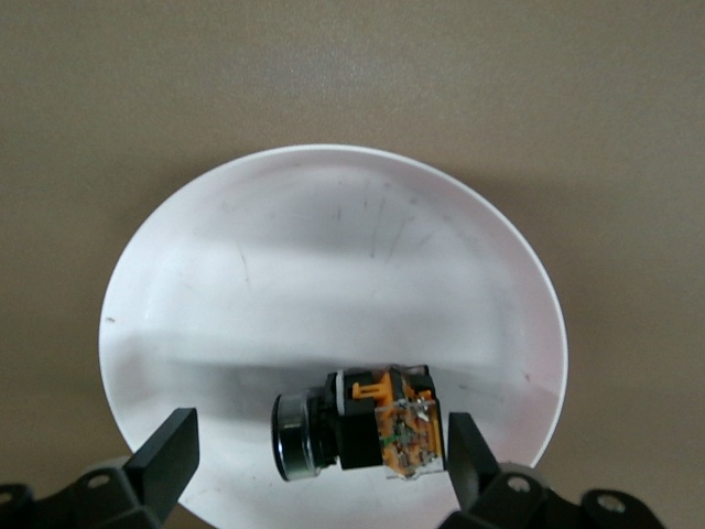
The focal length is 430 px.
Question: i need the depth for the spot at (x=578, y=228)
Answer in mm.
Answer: I'd say 164 mm.

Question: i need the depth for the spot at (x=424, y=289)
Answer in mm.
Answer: I'd say 170 mm.

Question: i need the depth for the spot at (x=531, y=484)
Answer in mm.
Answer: I'd say 103 mm.

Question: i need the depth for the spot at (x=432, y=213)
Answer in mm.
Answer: I'd say 157 mm.

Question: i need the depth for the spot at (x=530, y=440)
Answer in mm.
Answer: I'd say 179 mm.

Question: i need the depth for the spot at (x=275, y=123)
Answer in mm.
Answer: I'd say 157 mm.

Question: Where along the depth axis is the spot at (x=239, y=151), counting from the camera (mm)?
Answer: The camera is 160 mm from the spot at (x=239, y=151).

